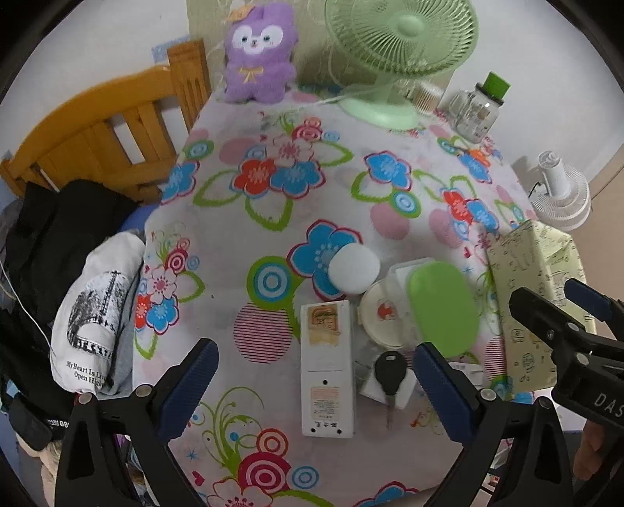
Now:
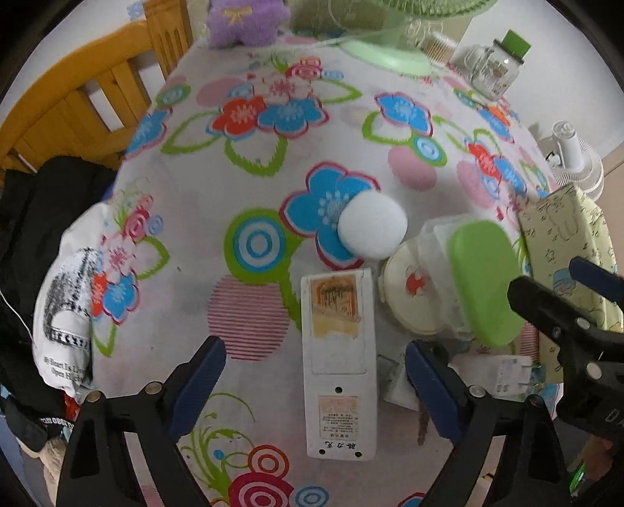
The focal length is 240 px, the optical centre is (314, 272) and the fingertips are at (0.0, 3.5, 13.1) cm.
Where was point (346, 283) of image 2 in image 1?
[331, 309]
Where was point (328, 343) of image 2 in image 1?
[318, 350]
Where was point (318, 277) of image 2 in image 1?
[312, 305]
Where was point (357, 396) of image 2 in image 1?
[337, 387]
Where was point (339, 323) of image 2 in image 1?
[326, 336]
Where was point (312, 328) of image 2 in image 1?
[308, 340]
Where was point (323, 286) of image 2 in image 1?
[316, 312]
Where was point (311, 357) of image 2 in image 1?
[306, 360]
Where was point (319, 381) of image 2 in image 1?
[312, 376]
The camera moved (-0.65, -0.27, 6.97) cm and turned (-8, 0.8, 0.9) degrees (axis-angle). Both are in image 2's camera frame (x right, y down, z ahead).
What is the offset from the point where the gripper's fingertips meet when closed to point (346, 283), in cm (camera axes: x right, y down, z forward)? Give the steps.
In image 1: (331, 309)
Lens distortion: small
Without the rotation = (331, 309) rotated by (8, -0.8, -0.9) degrees = (328, 275)
Parallax in x = 328 - 346 = -18 px
Pixels from centre = 328 - 314 = 14 px
Depth = (focal length * move right - pixels from centre * move ahead) / parallax = (240 * (-0.65) - 14 * 6.97) / (-18) = (-156 - 97.58) / (-18) = -253.58 / (-18) = 14.1 cm
Right of the camera = (x - centre x) * depth / focal length = (346 - 314) * 14.1 / 240 = 1.9 cm
Down from the camera = (y - centre y) * depth / focal length = (283 - 272) * 14.1 / 240 = 0.6 cm
Offset = (right, down, depth) - fingertips = (1.9, 0.6, 14.1) - (0.0, 3.5, 13.1) = (1.9, -2.9, 1.0) cm
Would closing now pinch that exact spot? no
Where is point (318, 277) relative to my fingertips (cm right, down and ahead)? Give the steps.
In image 1: (312, 305)
Lens distortion: small
Without the rotation = (312, 305) rotated by (8, -0.8, -0.9) degrees = (309, 271)
Parallax in x = 309 - 318 = -9 px, too small to triangulate
Estimated depth ≈ 14.5 cm
Right of the camera = (x - centre x) * depth / focal length = (318 - 314) * 14.5 / 240 = 0.2 cm
Down from the camera = (y - centre y) * depth / focal length = (277 - 272) * 14.5 / 240 = 0.3 cm
Offset = (right, down, depth) - fingertips = (0.2, 0.3, 14.5) - (0.0, 3.5, 13.1) = (0.2, -3.2, 1.4) cm
Would closing now pinch that exact spot? no
